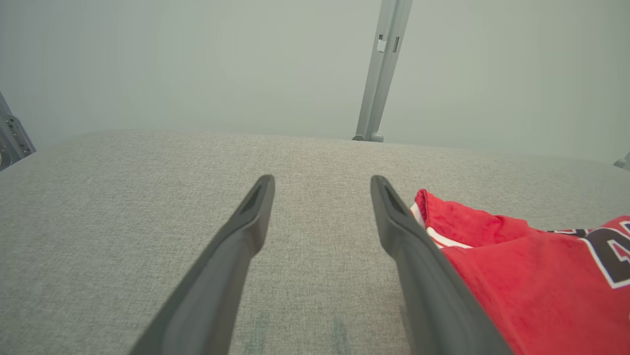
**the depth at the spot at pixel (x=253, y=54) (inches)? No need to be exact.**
23

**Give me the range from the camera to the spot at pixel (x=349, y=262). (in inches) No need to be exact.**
7

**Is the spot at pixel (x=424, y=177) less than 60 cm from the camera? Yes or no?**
Yes

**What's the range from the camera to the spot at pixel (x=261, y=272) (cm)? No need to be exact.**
18

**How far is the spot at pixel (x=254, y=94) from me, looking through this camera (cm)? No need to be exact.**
63

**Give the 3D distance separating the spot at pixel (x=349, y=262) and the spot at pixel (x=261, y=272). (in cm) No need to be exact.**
7

